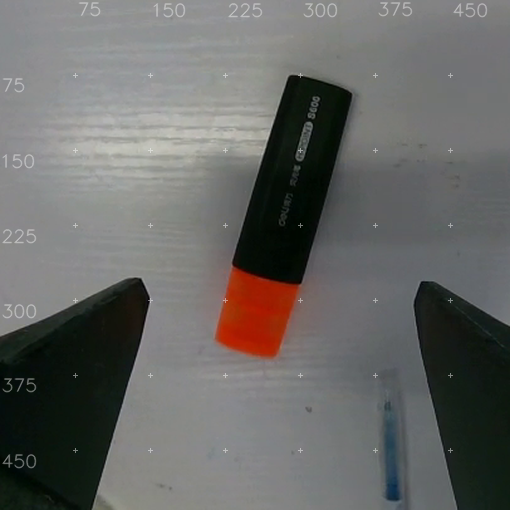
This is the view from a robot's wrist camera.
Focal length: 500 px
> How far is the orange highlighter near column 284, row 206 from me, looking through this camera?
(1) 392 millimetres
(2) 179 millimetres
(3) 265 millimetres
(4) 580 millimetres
2
